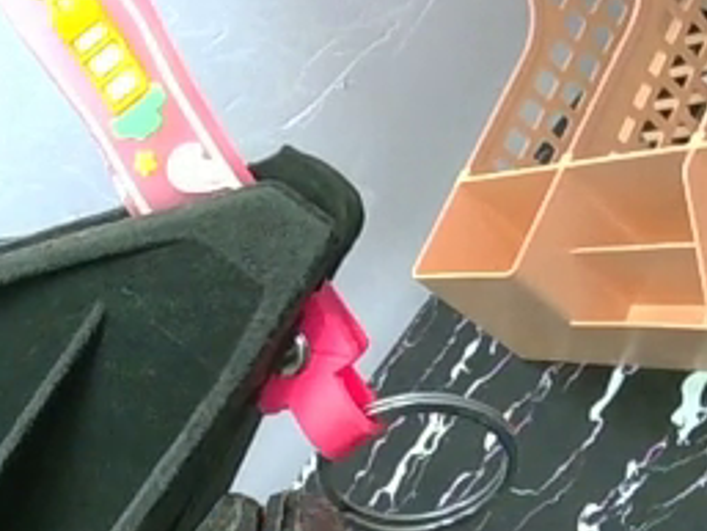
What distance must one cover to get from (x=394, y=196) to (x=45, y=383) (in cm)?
59.9

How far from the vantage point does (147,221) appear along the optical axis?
0.483 feet

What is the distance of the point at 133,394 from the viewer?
0.152 metres

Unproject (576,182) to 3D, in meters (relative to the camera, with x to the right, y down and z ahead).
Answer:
(0.106, -0.038, 0.527)

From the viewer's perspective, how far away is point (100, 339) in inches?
5.99

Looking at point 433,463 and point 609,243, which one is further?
point 433,463

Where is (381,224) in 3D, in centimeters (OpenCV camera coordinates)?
(1.8, -2.7, 74.4)

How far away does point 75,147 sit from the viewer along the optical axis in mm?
662

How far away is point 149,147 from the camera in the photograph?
15.1 centimetres

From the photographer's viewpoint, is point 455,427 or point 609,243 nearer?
point 609,243

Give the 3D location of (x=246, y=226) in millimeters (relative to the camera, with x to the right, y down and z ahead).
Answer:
(-14, -5, 143)

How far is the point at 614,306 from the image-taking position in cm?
54.1

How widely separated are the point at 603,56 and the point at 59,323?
54.2 centimetres

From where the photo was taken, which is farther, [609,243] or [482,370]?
[482,370]

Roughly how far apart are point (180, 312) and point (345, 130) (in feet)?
1.900

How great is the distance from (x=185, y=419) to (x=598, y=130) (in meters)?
0.430

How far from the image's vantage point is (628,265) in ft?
1.693

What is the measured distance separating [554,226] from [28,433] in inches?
15.73

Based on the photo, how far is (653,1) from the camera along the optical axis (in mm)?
568

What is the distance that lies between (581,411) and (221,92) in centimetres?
29.8

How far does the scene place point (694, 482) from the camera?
1.565 feet
